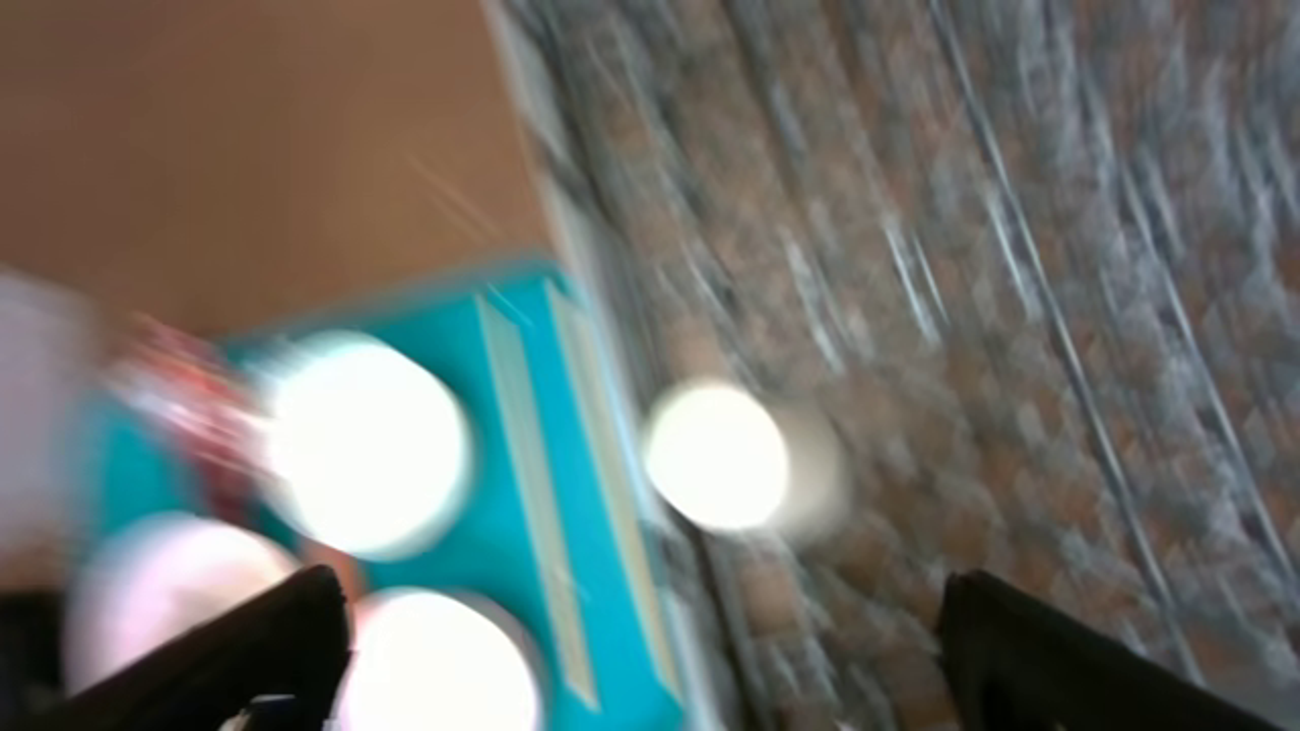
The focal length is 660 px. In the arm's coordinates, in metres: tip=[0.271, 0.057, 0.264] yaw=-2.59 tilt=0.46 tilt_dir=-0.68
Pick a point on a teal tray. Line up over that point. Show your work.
Teal tray: pixel (484, 315)
Going straight down, the gripper lands at: (716, 452)
Offset right in the image: about -0.151 m
Offset up in the image: about 0.064 m
Image right, in the arm's axes = (cos(yaw), sin(yaw)) = (cos(-2.59), sin(-2.59)) = (-0.852, -0.524)
Image up, in the arm's axes = (-sin(yaw), cos(yaw)) = (0.524, -0.852)
Move = offset right * image right + offset up * image up = -0.151 * (-0.852, -0.524) + 0.064 * (0.524, -0.852) = (0.162, 0.025) m
New position = tip + move = (0.271, 0.057) + (0.162, 0.025) = (0.433, 0.082) m
Length of the move = sqrt(0.162^2 + 0.025^2) = 0.164 m
Lined up to begin with (within 0.02 m)? 0.164 >= 0.02, so no
